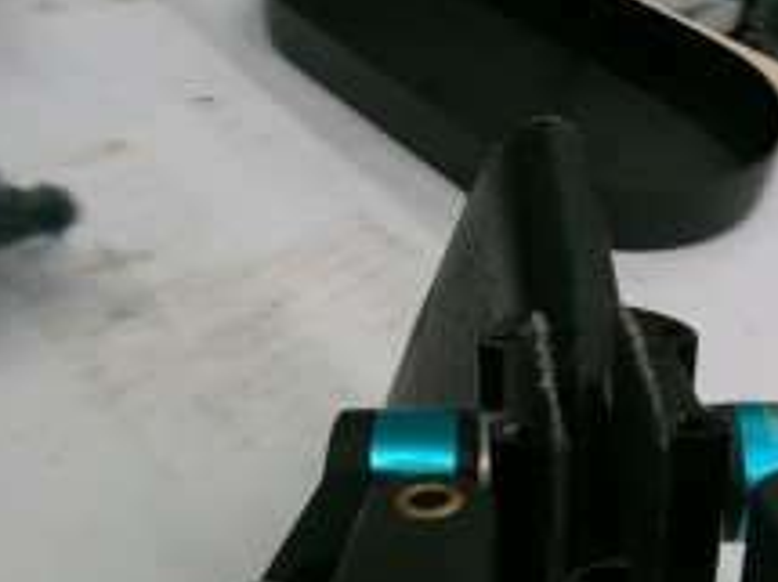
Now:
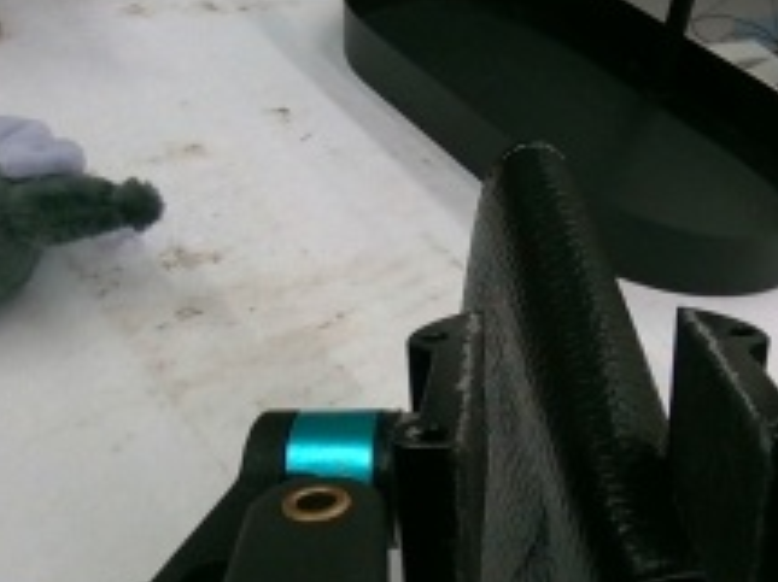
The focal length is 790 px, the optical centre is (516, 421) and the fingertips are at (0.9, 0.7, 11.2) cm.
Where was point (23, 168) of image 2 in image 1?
out of view
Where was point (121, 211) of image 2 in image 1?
[35, 217]
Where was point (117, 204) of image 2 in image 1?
[30, 210]
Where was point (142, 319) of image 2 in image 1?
[73, 326]
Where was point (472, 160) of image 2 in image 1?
[404, 134]
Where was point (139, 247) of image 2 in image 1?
[65, 252]
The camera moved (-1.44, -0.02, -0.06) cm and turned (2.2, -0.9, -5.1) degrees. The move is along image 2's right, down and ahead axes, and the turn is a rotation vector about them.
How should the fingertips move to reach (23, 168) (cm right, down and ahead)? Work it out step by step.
Same point in image 1: out of view, so can't triangulate
Depth ≈ 23.4 cm
Right of the camera ≈ -14.8 cm
Down from the camera ≈ -7.6 cm
Offset = (right, down, depth) − fingertips = (-14.8, -7.6, 23.4) − (0.9, 0.7, 11.2) = (-15.7, -8.3, 12.2) cm
Between the fingers? no
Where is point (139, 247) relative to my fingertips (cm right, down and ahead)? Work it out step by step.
Same point in image 1: (65, 252)
Lens distortion: small
Without the rotation = (65, 252) rotated by (-2.2, 0.9, 5.1) degrees = (100, 247)
Disparity in x = 100 − 139 = -39 px
Pixels from centre = 100 − 516 = -416 px
Depth = (focal length × move right − pixels from centre × move ahead) ÷ disparity = (790 × (-1.44) − (-416) × (-0.06)) ÷ (-39) = (-1137.6 − 24.96) ÷ (-39) = -1162.56 ÷ (-39) = 29.8 cm
Right of the camera = (x − centre x) × depth ÷ focal length = (139 − 516) × 29.8 ÷ 790 = -14.2 cm
Down from the camera = (y − centre y) × depth ÷ focal length = (247 − 421) × 29.8 ÷ 790 = -6.6 cm
Offset = (right, down, depth) − fingertips = (-14.2, -6.6, 29.8) − (0.9, 0.7, 11.2) = (-15.1, -7.3, 18.6) cm
Between the fingers? no
